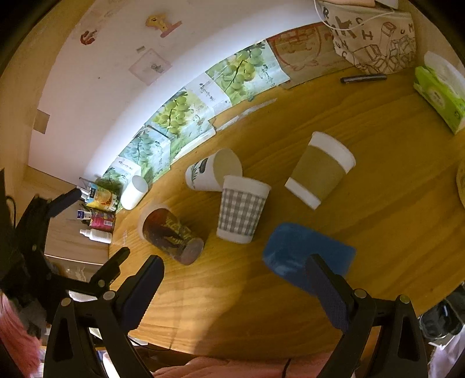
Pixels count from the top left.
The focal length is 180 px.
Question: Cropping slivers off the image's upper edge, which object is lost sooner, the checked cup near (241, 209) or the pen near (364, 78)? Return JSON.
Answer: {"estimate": "the pen"}

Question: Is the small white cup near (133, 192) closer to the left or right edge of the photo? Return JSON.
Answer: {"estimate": "left"}

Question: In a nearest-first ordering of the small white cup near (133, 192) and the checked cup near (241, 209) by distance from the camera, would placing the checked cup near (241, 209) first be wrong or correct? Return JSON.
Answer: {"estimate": "correct"}

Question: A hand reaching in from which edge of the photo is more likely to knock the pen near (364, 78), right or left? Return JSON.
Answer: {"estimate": "right"}

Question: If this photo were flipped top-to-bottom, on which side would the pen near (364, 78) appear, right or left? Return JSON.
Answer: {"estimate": "right"}

